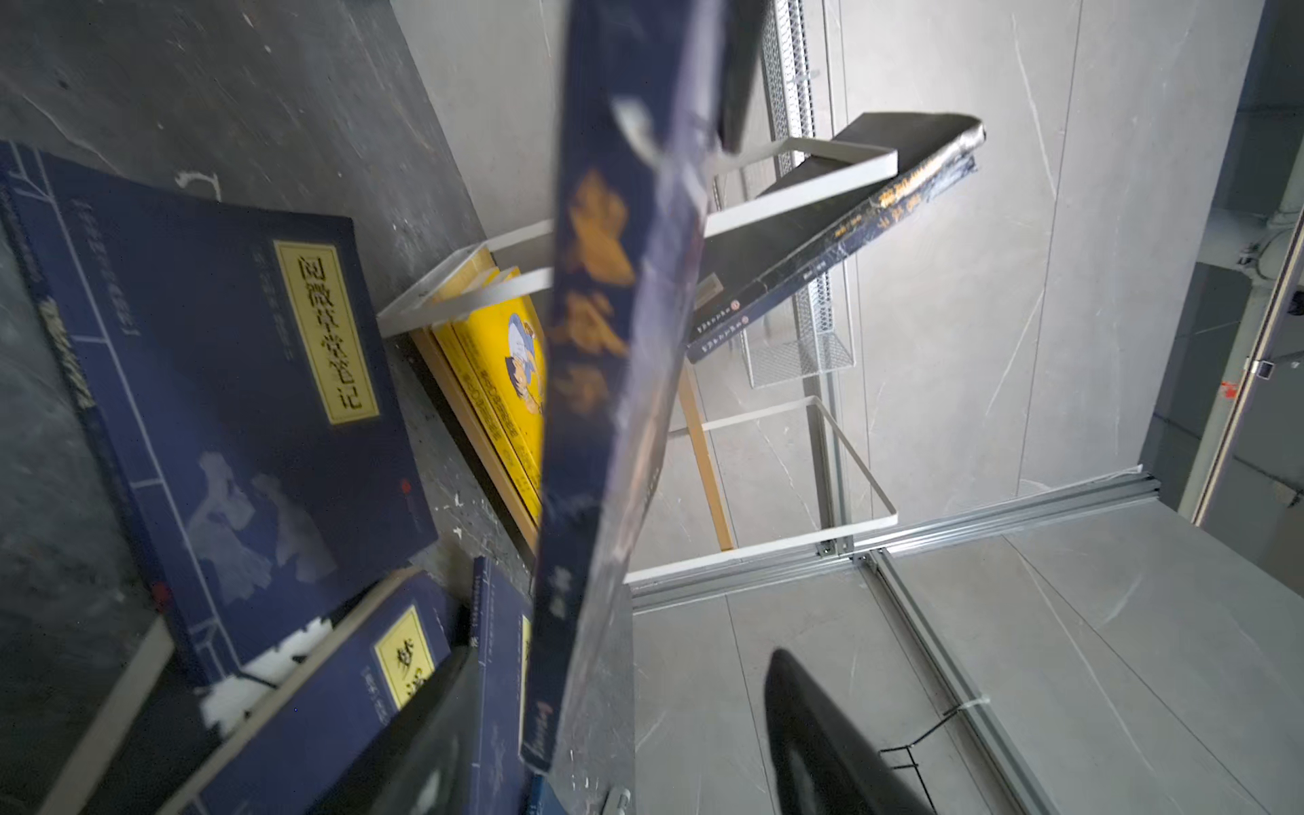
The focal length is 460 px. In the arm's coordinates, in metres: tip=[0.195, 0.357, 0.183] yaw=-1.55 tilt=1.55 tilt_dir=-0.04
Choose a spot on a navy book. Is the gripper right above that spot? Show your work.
Navy book: at (206, 303)
Spot straight below the gripper: (63, 786)
Offset right in the picture ≈ -0.081 m (measured parallel to the ground, though from here the point appears right of the landing spot)
Offset up in the picture ≈ 0.136 m
Picture right, in the arm's axes = (cos(yaw), sin(yaw)) = (cos(-1.55), sin(-1.55)) = (0.021, -1.000)
Picture up, in the arm's axes = (-sin(yaw), cos(yaw)) = (1.000, 0.021)
Move = offset right × picture right + offset up × picture up = -0.081 × (0.021, -1.000) + 0.136 × (1.000, 0.021) = (0.134, 0.084) m
Target = tip + move = (0.195, 0.357) + (0.134, 0.084) = (0.329, 0.441) m
Length of the move = √(0.134² + 0.084²) = 0.158 m
Lined up (within 0.02 m)? 0.158 ≥ 0.02, so no
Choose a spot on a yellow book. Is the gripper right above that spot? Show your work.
Yellow book: at (500, 335)
Spot straight below the gripper: (63, 786)
Offset right in the picture ≈ 0.021 m
Offset up in the picture ≈ 0.305 m
Picture right, in the arm's axes = (cos(yaw), sin(yaw)) = (cos(-1.55), sin(-1.55)) = (0.021, -1.000)
Picture up, in the arm's axes = (-sin(yaw), cos(yaw)) = (1.000, 0.021)
Move = offset right × picture right + offset up × picture up = 0.021 × (0.021, -1.000) + 0.305 × (1.000, 0.021) = (0.305, -0.015) m
Target = tip + move = (0.195, 0.357) + (0.305, -0.015) = (0.500, 0.342) m
Length of the move = √(0.305² + (-0.015)²) = 0.305 m
Lined up (within 0.02 m)? 0.305 ≥ 0.02, so no
